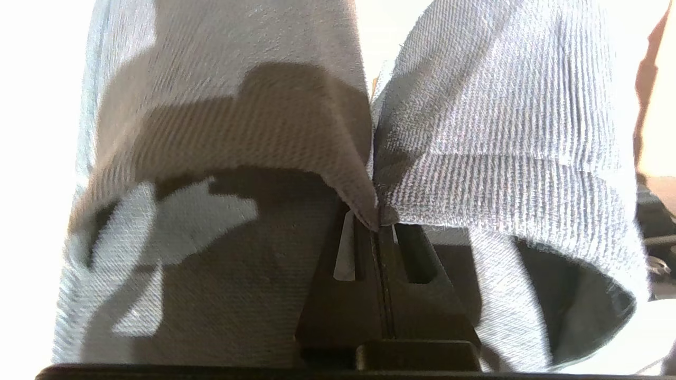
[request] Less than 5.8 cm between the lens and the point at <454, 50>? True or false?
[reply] false
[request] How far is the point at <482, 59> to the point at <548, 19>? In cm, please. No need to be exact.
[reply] 3 cm
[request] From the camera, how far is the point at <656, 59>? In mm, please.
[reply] 421 mm.
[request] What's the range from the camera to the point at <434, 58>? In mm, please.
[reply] The camera is 141 mm from the point at <434, 58>.
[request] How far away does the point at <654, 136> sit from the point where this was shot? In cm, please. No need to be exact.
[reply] I'd estimate 46 cm.
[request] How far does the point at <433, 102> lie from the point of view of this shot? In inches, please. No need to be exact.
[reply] 5 in, roughly.
